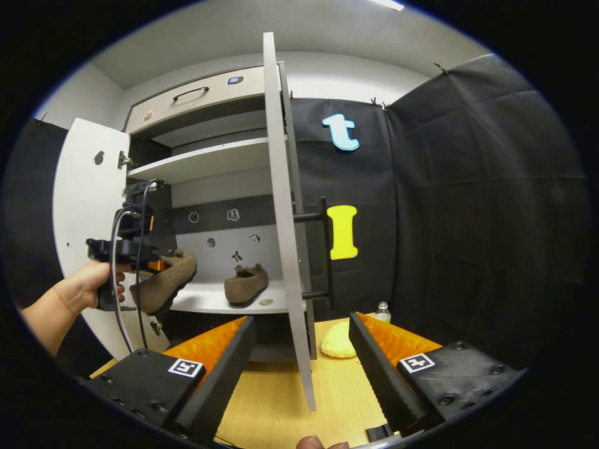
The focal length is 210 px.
Guess how far the point at (x=238, y=116) is from the lens. In centimeters, please. No need to be exact.
roughly 53 cm
Between the point at (x=226, y=194) and the point at (x=324, y=174), what's closest to the camera?
the point at (x=226, y=194)
how far away is the point at (x=176, y=189) from the camera in this shot
In centimeters, please. No need to be exact.
roughly 72 cm
Depth-wise, the point at (x=204, y=105) or the point at (x=257, y=348): which comes first?
the point at (x=204, y=105)
